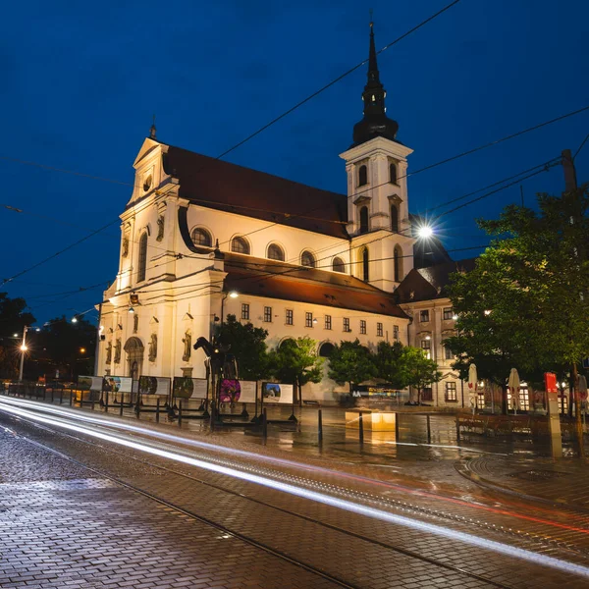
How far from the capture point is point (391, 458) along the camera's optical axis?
1397 centimetres

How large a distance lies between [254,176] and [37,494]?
51.0 m

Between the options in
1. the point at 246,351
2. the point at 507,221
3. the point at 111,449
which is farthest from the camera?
the point at 246,351

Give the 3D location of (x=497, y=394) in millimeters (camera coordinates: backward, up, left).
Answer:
(-48812, -8309, -16905)

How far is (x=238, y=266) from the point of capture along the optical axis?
149 feet

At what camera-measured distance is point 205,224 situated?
48.7 meters

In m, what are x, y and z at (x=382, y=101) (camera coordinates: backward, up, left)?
(-62.97, 20.75, -9.45)

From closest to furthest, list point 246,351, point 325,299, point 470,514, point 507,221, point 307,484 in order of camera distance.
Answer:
point 470,514 → point 307,484 → point 507,221 → point 246,351 → point 325,299

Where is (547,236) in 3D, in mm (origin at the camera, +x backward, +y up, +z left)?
(-16781, 1675, -7247)

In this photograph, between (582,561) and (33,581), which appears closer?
(33,581)

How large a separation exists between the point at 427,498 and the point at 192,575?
5097mm

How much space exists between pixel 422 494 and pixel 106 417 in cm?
1855

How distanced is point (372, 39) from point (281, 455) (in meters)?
62.3

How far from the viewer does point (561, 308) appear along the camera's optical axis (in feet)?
51.7

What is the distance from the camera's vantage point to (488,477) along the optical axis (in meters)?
11.0

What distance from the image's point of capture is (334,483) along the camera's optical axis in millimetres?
10250

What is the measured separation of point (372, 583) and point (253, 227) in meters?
47.2

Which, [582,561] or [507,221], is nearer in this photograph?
[582,561]

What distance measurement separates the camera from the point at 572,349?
16.1 meters

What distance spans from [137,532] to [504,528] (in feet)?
14.5

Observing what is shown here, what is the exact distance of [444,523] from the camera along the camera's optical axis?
743 centimetres

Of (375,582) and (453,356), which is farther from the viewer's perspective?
(453,356)

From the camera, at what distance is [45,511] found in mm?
7363
